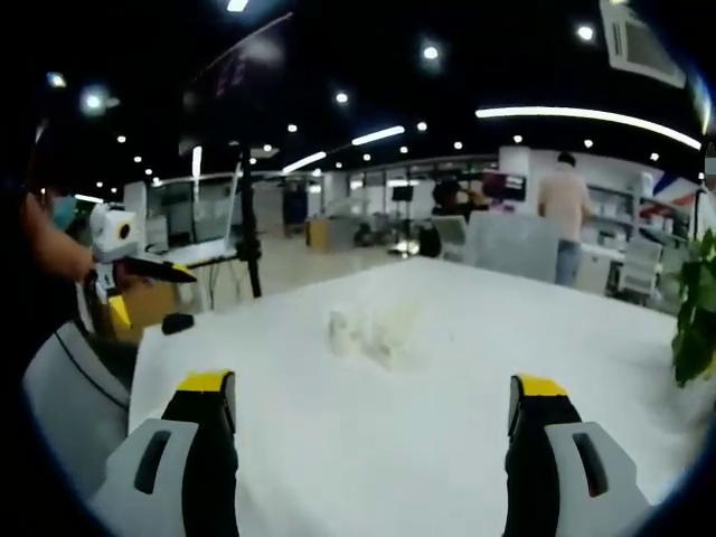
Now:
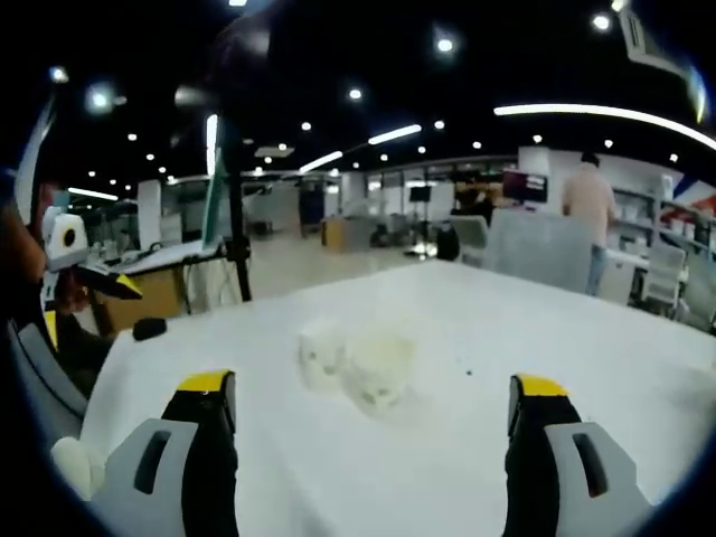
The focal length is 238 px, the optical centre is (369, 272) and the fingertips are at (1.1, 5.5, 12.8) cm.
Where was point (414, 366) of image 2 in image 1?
[407, 354]
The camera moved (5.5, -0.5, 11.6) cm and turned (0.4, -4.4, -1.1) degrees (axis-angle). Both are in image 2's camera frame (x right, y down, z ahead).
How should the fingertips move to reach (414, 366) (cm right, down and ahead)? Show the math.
Same point in image 1: (407, 354)
Lens distortion: too large to triangulate
Estimated depth ≈ 33.1 cm
Right of the camera ≈ 6.8 cm
Down from the camera ≈ 14.1 cm
Offset = (right, down, depth) - fingertips = (6.8, 14.1, 33.1) - (1.1, 5.5, 12.8) = (5.7, 8.6, 20.3) cm
Would the fingertips close on that exact spot? no
